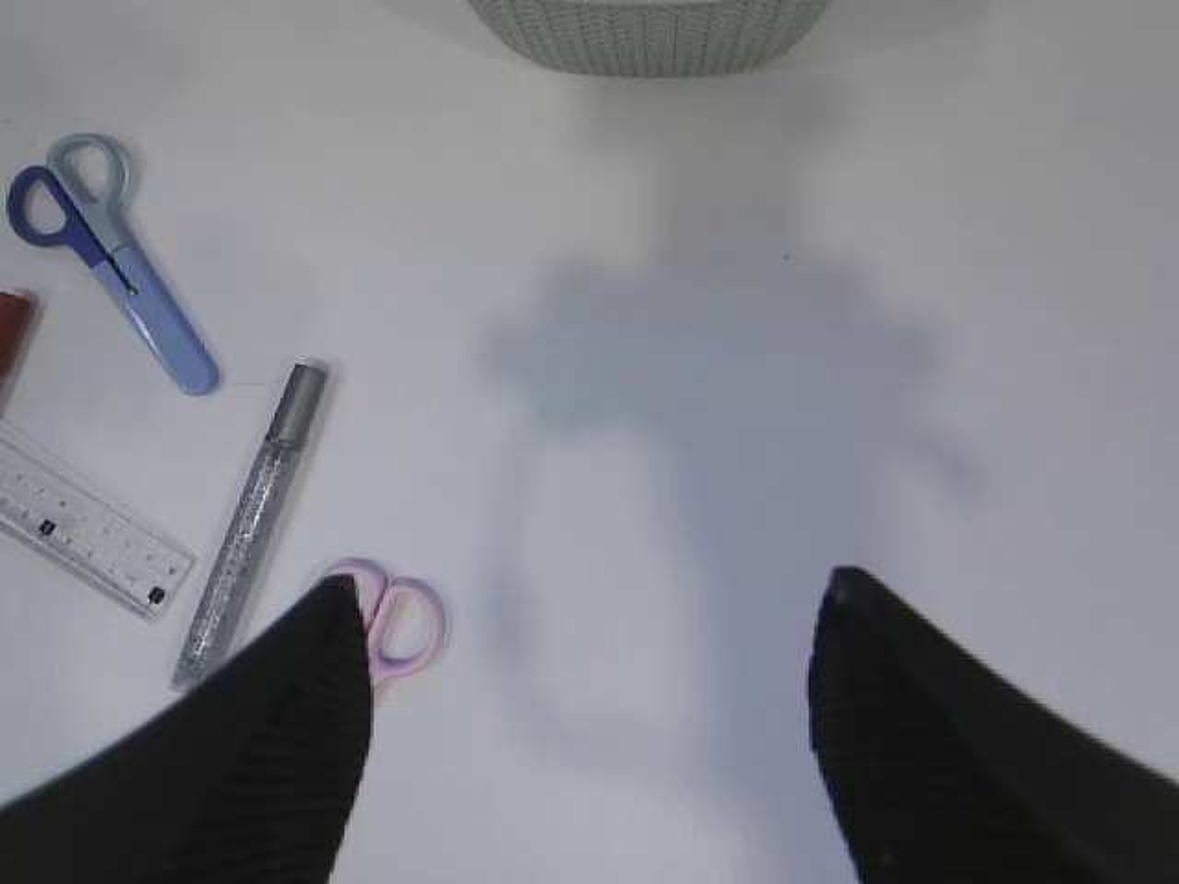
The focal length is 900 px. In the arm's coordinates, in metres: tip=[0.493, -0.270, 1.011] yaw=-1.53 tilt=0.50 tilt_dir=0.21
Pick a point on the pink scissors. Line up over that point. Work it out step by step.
Pink scissors: at (382, 593)
Going straight down, the gripper lands at: (628, 509)
Offset right in the picture ≈ -0.093 m
Offset up in the picture ≈ -0.032 m
Picture right, in the arm's axes = (cos(yaw), sin(yaw)) = (cos(-1.53), sin(-1.53)) = (0.041, -0.999)
Picture up, in the arm's axes = (-sin(yaw), cos(yaw)) = (0.999, 0.041)
Move = offset right × picture right + offset up × picture up = -0.093 × (0.041, -0.999) + (-0.032) × (0.999, 0.041) = (-0.036, 0.092) m
Goal = tip + move = (0.493, -0.270) + (-0.036, 0.092) = (0.457, -0.178) m
Length of the move = √((-0.036)² + 0.092²) = 0.099 m
Lined up before the move (within 0.02 m)? 0.099 ≥ 0.02, so no
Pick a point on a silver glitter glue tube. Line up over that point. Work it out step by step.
Silver glitter glue tube: at (271, 474)
Going straight down, the gripper lands at: (628, 509)
Offset right in the picture ≈ -0.136 m
Offset up in the picture ≈ 0.014 m
Picture right, in the arm's axes = (cos(yaw), sin(yaw)) = (cos(-1.53), sin(-1.53)) = (0.041, -0.999)
Picture up, in the arm's axes = (-sin(yaw), cos(yaw)) = (0.999, 0.041)
Move = offset right × picture right + offset up × picture up = -0.136 × (0.041, -0.999) + 0.014 × (0.999, 0.041) = (0.008, 0.136) m
Goal = tip + move = (0.493, -0.270) + (0.008, 0.136) = (0.501, -0.134) m
Length of the move = √(0.008² + 0.136²) = 0.136 m
Lined up before the move (within 0.02 m)? 0.136 ≥ 0.02, so no
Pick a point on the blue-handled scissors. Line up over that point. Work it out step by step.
Blue-handled scissors: at (96, 231)
Going straight down, the gripper lands at: (628, 509)
Offset right in the picture ≈ -0.214 m
Offset up in the picture ≈ 0.113 m
Picture right, in the arm's axes = (cos(yaw), sin(yaw)) = (cos(-1.53), sin(-1.53)) = (0.041, -0.999)
Picture up, in the arm's axes = (-sin(yaw), cos(yaw)) = (0.999, 0.041)
Move = offset right × picture right + offset up × picture up = -0.214 × (0.041, -0.999) + 0.113 × (0.999, 0.041) = (0.104, 0.218) m
Goal = tip + move = (0.493, -0.270) + (0.104, 0.218) = (0.597, -0.052) m
Length of the move = √(0.104² + 0.218²) = 0.242 m
Lined up before the move (within 0.02 m)? 0.242 ≥ 0.02, so no
